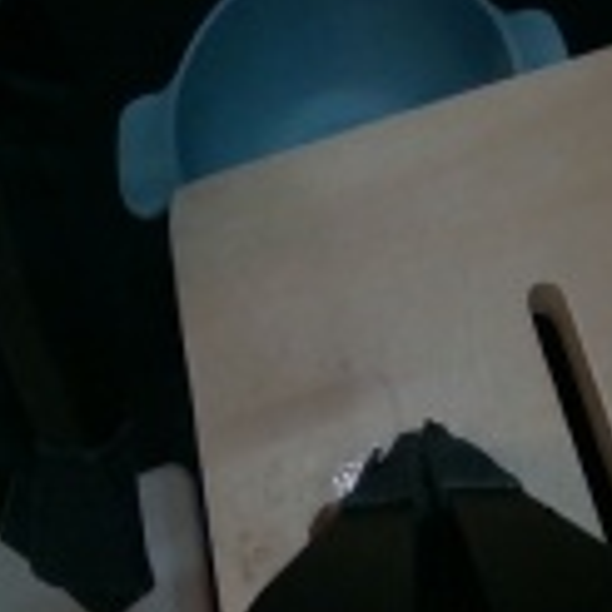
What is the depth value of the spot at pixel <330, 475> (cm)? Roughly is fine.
15 centimetres from the camera.

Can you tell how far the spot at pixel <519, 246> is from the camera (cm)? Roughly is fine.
Maybe 16 centimetres.

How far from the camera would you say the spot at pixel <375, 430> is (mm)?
Close to 152 millimetres.

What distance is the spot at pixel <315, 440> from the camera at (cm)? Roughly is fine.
Looks like 15 centimetres.

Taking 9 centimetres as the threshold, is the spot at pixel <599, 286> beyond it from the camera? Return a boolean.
True

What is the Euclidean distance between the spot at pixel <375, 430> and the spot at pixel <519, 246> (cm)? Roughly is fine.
Just about 4 centimetres.

